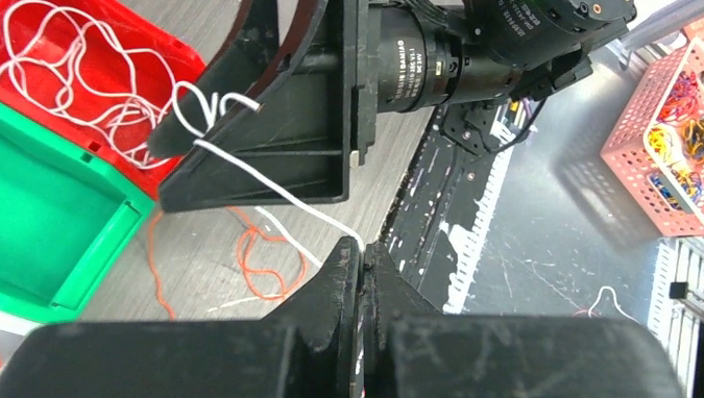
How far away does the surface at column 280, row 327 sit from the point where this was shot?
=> 4 centimeters
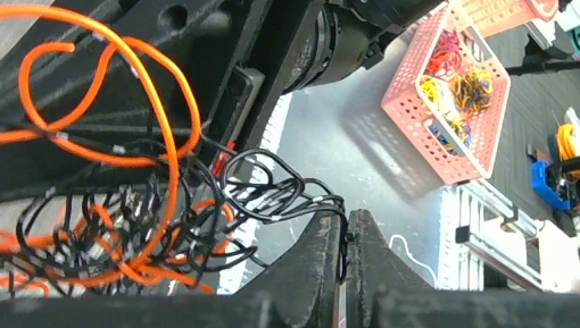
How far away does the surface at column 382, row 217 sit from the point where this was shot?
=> 70 centimeters
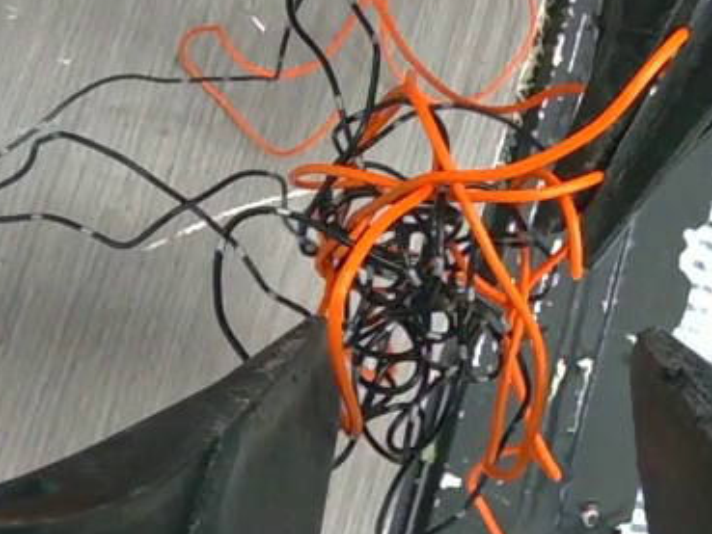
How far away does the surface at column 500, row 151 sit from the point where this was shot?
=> 37 centimeters
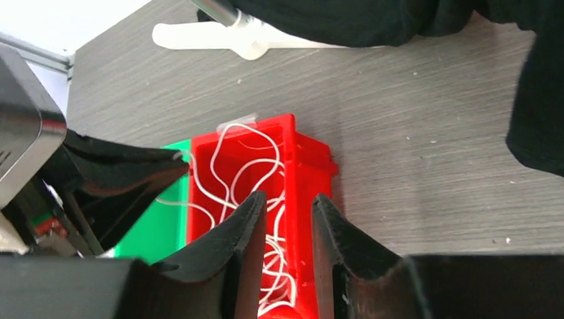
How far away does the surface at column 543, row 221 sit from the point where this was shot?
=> 24 centimeters
